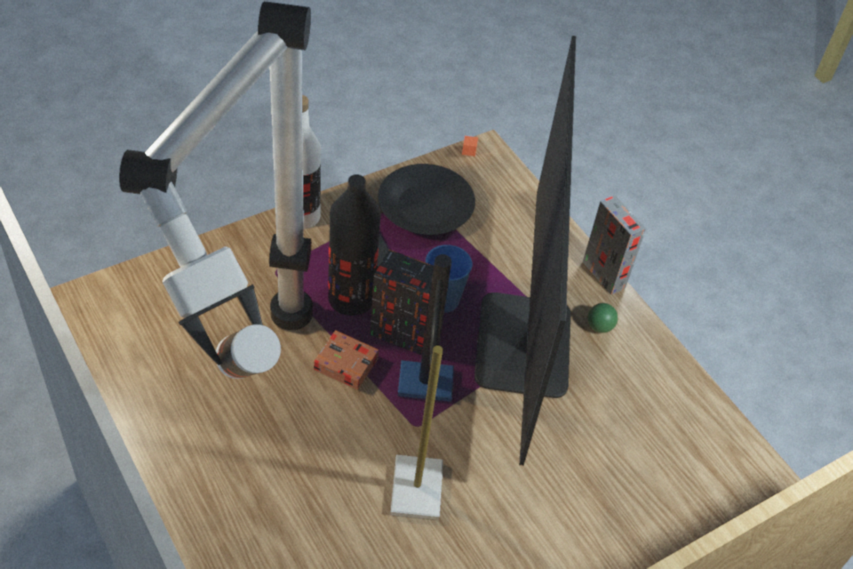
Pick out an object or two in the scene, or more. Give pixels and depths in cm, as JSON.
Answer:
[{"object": "box", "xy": [346, 360], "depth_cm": 196.7}]

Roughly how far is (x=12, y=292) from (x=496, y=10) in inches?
73.77

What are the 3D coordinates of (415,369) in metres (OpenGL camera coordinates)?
(-0.020, -0.151, -1.984)

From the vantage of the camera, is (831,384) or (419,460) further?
(831,384)

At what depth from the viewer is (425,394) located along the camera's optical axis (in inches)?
76.87

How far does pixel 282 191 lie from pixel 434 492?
0.550 m

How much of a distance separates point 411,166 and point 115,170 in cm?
124.6

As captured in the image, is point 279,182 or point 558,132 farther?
point 558,132

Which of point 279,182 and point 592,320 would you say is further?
point 592,320

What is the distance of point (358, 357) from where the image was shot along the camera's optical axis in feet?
6.473

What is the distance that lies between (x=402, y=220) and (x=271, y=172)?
3.655 feet

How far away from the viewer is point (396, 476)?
6.049 feet

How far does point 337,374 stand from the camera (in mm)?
1958

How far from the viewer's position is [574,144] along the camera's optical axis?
3421 mm

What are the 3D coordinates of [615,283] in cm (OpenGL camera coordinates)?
(36.0, 0.3, -212.3)

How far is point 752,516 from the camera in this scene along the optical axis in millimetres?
1343

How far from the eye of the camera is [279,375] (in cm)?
197.0

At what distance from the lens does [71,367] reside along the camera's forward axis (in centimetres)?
155.3
